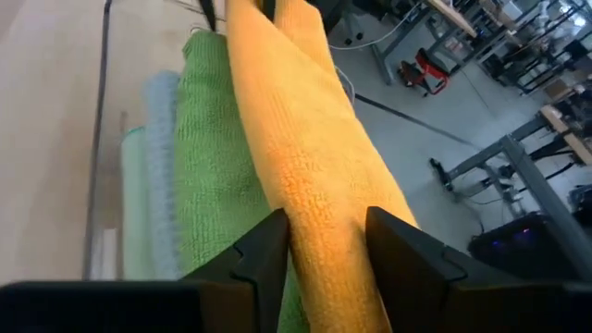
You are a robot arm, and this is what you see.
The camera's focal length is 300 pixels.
Query: how much farther is point x=433, y=133 compared to point x=32, y=18
Result: 2.69 m
Query: What's the camera depth reading for point x=529, y=98?
Result: 4.20 m
Query: What is the true 3D distance from point x=529, y=98 to point x=32, y=18?
Result: 5.36 m
Query: the depth at point x=27, y=63?
Result: 0.22 m
Query: Seen from the camera, which is farther off, point x=189, y=166 or point x=444, y=207?
Result: point x=444, y=207
Query: Say how far point x=538, y=177 is from point x=444, y=207.
Result: 0.62 m
Query: Looking at this photo, what's the depth of point x=538, y=177?
Result: 2.01 m
Query: What's the length of the vector from point x=433, y=133 to point x=27, y=63?
Result: 3.13 m
